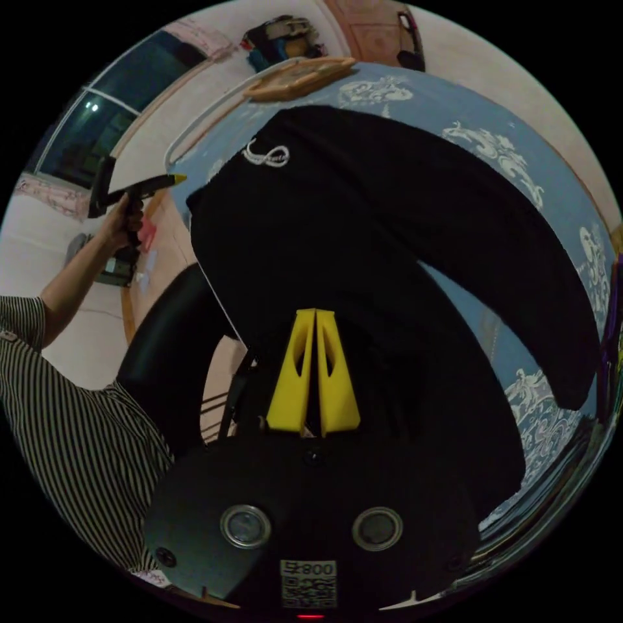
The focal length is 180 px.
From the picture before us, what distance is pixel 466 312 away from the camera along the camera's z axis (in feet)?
0.63

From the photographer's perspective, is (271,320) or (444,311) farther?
(271,320)

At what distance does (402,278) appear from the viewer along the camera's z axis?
0.23 meters

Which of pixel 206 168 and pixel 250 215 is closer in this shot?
pixel 250 215

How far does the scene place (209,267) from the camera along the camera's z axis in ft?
1.12

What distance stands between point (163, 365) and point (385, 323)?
423 mm

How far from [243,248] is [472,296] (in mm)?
380

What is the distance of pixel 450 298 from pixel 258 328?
291 mm

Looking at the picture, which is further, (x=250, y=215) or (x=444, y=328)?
(x=250, y=215)

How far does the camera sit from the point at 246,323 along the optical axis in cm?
30.3

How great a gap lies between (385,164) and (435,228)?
0.500 ft

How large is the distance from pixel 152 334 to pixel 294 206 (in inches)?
15.14

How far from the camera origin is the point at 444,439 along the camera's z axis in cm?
18.4

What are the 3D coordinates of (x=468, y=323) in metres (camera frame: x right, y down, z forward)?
(0.213, 0.009, 0.191)

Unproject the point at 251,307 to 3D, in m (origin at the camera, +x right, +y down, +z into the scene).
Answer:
(-0.100, -0.015, 0.301)

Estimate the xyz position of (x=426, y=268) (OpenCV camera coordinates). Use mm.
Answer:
(160, -67, 219)

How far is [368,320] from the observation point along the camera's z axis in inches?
9.44

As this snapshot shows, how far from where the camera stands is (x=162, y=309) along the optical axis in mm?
325

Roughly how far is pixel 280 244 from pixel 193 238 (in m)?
0.24

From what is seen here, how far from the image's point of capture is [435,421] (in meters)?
0.19

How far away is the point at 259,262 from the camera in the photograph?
30.1 centimetres

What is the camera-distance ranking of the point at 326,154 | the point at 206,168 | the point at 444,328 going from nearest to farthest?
1. the point at 444,328
2. the point at 326,154
3. the point at 206,168

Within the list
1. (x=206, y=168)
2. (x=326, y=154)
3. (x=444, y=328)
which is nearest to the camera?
(x=444, y=328)
